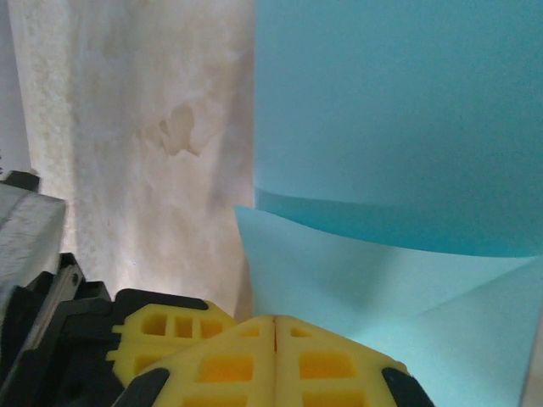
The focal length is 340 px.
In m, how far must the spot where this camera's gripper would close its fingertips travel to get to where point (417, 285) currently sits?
0.043

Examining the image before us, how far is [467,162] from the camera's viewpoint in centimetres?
8.1

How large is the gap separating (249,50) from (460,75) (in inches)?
3.21

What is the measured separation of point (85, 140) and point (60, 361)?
0.250 meters

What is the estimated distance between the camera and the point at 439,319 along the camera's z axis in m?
0.092

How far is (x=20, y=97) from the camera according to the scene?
0.575m

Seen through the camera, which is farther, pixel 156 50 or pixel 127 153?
pixel 127 153

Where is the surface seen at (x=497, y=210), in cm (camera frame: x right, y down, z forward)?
(5.3, 0.1, 7.8)

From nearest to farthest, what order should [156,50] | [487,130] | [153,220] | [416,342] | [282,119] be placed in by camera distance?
1. [487,130]
2. [416,342]
3. [282,119]
4. [156,50]
5. [153,220]

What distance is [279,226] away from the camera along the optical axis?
133 mm

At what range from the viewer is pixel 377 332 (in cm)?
10.7

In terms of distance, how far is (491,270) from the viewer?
8.1cm

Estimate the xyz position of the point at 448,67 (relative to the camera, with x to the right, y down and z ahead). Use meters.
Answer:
(0.043, -0.034, 0.081)

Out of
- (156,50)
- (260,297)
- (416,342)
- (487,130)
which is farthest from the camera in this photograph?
(156,50)

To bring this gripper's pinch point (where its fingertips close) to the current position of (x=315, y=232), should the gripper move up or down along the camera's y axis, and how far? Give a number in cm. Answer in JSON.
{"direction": "up", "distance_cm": 2.6}

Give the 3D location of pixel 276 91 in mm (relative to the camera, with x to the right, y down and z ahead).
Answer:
(2, -43, 124)

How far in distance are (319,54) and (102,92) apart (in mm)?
217

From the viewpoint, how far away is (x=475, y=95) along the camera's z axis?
7.8 centimetres

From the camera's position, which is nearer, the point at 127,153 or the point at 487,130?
the point at 487,130

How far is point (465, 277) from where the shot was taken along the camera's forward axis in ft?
0.280

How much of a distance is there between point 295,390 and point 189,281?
0.149 m

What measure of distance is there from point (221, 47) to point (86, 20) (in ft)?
0.624

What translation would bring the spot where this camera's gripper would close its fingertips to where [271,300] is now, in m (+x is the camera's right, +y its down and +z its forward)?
(-0.001, 0.005, 0.051)

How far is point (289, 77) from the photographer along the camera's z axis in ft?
0.389

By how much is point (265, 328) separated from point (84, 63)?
0.983 feet

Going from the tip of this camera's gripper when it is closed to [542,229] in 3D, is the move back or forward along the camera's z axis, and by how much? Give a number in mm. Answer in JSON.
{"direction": "back", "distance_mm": 21}

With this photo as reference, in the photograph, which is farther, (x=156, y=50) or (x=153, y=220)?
(x=153, y=220)
